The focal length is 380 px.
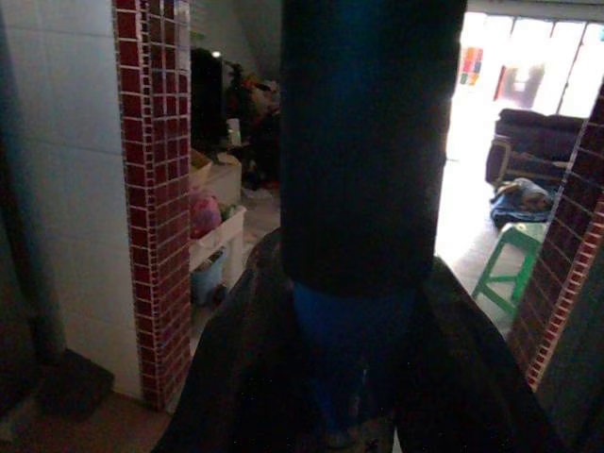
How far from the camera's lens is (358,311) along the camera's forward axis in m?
0.061

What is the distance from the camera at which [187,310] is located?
3.425ft

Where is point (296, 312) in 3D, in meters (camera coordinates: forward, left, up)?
(0.066, 0.001, -0.015)

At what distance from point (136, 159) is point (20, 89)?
11.78 inches

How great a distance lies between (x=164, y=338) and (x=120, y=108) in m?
0.553

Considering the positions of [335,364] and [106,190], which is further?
[106,190]

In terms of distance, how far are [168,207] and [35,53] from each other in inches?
15.58

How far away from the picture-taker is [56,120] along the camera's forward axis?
0.811m

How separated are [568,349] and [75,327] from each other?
113.6 cm

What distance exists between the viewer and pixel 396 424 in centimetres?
7.4

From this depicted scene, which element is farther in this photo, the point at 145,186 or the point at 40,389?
the point at 40,389

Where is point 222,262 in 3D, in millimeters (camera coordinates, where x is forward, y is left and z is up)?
(1399, 287, -140)

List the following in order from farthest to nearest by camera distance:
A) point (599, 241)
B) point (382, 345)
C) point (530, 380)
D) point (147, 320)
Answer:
1. point (147, 320)
2. point (530, 380)
3. point (599, 241)
4. point (382, 345)

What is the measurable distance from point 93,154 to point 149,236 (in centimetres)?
20.8

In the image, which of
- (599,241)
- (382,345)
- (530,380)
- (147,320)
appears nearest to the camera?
(382,345)

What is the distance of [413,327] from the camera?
67 mm

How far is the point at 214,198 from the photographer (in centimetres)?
121.6

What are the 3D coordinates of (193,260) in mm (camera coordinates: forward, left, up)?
(1101, 307, -102)

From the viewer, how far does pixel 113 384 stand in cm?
104.0

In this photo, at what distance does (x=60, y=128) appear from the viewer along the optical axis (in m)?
0.814

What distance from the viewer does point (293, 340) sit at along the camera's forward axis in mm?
65

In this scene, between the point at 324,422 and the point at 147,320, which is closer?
the point at 324,422

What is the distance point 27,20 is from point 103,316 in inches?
26.21
